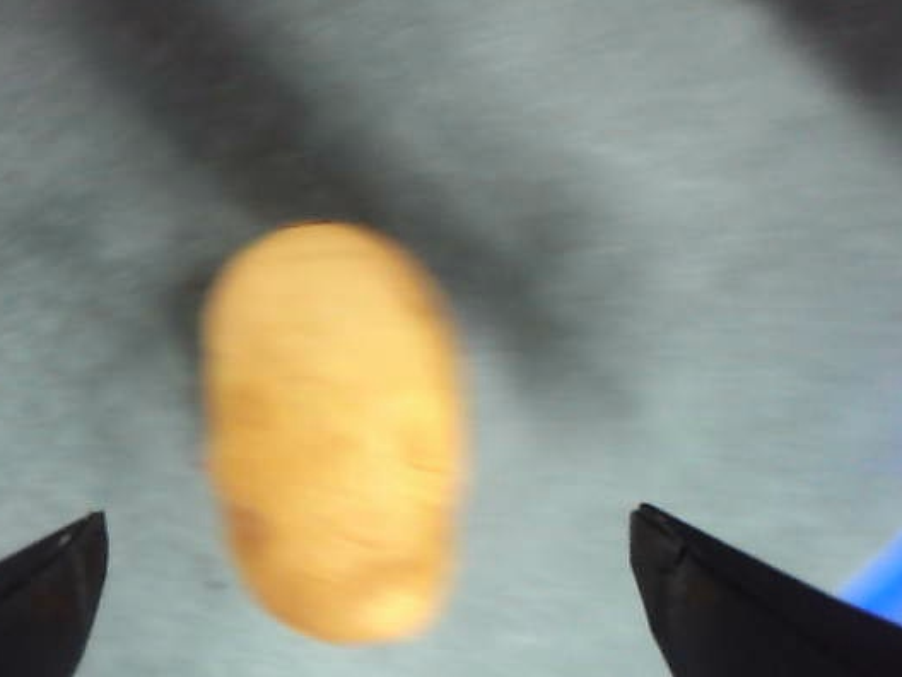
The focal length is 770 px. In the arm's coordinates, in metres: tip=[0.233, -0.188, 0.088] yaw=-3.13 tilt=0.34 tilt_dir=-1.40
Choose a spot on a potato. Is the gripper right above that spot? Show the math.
Potato: at (333, 429)
Spot straight below the gripper: (378, 508)
Gap right in the image ≈ -0.009 m
Gap up in the image ≈ 0.016 m
Image right, in the arm's axes = (cos(yaw), sin(yaw)) = (cos(-3.13), sin(-3.13)) = (-1.000, -0.012)
Image up, in the arm's axes = (-sin(yaw), cos(yaw)) = (0.012, -1.000)
Move = gap right × image right + gap up × image up = -0.009 × (-1.000, -0.012) + 0.016 × (0.012, -1.000) = (0.009, -0.016) m
New position = tip + move = (0.233, -0.188) + (0.009, -0.016) = (0.242, -0.204) m
Length of the move = √(0.009² + (-0.016)²) = 0.018 m
Lined up (within 0.02 m)? 0.018 < 0.02, so yes
